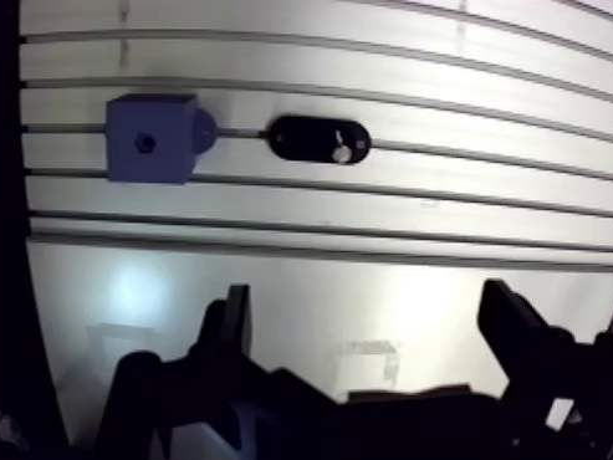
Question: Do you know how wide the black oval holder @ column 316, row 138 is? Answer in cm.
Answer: 4.5 centimeters

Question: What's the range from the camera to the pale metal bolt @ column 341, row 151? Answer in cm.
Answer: 43.4 centimeters

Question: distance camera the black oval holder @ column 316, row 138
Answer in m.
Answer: 0.471 meters

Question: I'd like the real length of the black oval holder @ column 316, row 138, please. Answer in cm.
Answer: 10.7 centimeters

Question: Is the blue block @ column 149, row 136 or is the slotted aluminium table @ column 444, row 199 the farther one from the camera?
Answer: the slotted aluminium table

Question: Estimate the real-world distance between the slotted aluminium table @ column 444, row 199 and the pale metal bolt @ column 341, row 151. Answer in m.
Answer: 0.156 meters

